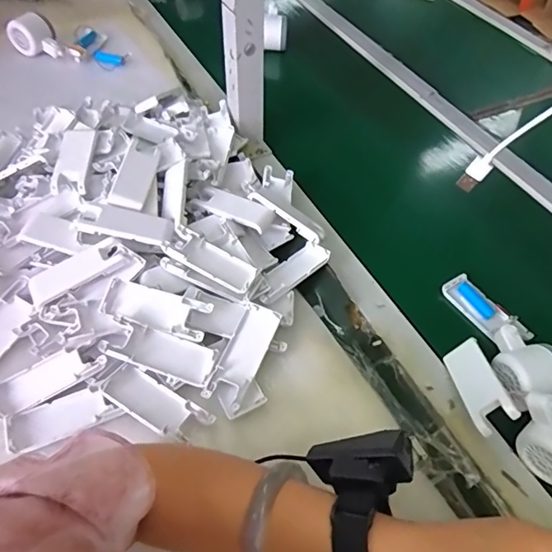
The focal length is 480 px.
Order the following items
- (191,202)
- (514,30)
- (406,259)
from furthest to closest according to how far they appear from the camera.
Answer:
(514,30) > (406,259) > (191,202)

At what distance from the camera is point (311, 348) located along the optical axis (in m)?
0.495

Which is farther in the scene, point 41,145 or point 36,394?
point 41,145

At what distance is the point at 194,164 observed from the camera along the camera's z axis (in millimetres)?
604

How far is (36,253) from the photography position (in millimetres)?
525

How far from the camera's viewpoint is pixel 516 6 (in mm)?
1071

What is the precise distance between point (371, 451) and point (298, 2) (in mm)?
849

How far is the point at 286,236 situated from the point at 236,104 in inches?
8.50

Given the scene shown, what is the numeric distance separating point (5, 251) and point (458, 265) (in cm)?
67.0

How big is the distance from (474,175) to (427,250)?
489 mm

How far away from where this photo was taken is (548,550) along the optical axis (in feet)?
0.869

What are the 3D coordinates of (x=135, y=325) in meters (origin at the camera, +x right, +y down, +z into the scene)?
(-0.134, 0.047, 0.464)

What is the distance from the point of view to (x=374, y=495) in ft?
0.986

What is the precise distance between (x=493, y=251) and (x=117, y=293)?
2.005 feet

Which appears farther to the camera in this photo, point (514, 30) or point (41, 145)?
point (514, 30)

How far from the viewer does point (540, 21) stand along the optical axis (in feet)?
3.474

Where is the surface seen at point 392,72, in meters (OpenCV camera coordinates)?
(0.214, -0.372, 0.869)

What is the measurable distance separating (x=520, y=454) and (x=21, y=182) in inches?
24.40

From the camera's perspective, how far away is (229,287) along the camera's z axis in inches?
19.85

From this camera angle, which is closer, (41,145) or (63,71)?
(41,145)

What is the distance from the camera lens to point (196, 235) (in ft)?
1.751

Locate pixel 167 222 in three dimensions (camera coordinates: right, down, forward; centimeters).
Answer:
(-12.2, -6.0, 54.8)

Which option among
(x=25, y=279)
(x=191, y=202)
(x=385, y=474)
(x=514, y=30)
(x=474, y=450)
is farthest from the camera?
(x=514, y=30)
